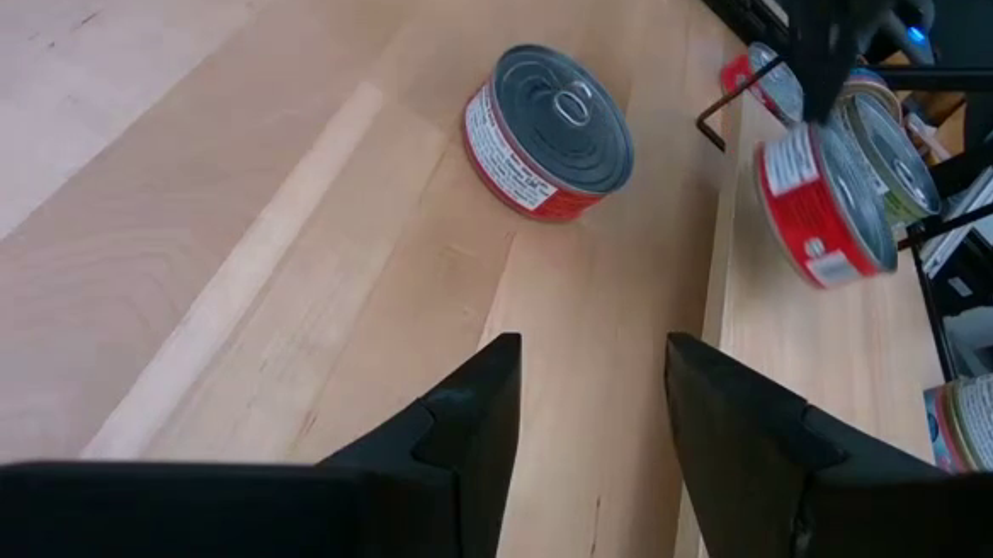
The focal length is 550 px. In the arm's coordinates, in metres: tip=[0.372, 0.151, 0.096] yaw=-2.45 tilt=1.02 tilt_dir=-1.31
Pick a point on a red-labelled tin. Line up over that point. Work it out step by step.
Red-labelled tin: at (550, 150)
Where the gripper would land: (397, 451)
Offset right in the picture ≈ 0.042 m
Offset up in the picture ≈ 0.134 m
Picture right, in the arm's axes = (cos(yaw), sin(yaw)) = (cos(-2.45), sin(-2.45)) = (-0.770, -0.638)
Picture up, in the arm's axes = (-sin(yaw), cos(yaw)) = (0.638, -0.770)
Move = offset right · picture right + offset up · picture up = 0.042 · (-0.770, -0.638) + 0.134 · (0.638, -0.770) = (0.053, -0.130) m
Goal = tip + move = (0.372, 0.151) + (0.053, -0.130) = (0.425, 0.021) m
Length of the move = √(0.053² + (-0.130)²) = 0.140 m
Lined up already (within 0.02 m)? 0.140 ≥ 0.02, so no
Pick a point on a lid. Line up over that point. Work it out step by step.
Lid: at (561, 113)
Where the gripper would land: (397, 451)
Offset right in the picture ≈ 0.049 m
Offset up in the picture ≈ 0.161 m
Picture right, in the arm's axes = (cos(yaw), sin(yaw)) = (cos(-2.45), sin(-2.45)) = (-0.770, -0.638)
Picture up, in the arm's axes = (-sin(yaw), cos(yaw)) = (0.638, -0.770)
Move = offset right · picture right + offset up · picture up = 0.049 · (-0.770, -0.638) + 0.161 · (0.638, -0.770) = (0.065, -0.155) m
Goal = tip + move = (0.372, 0.151) + (0.065, -0.155) = (0.437, -0.004) m
Length of the move = √(0.065² + (-0.155)²) = 0.168 m
Lined up already (within 0.02 m)? 0.168 ≥ 0.02, so no
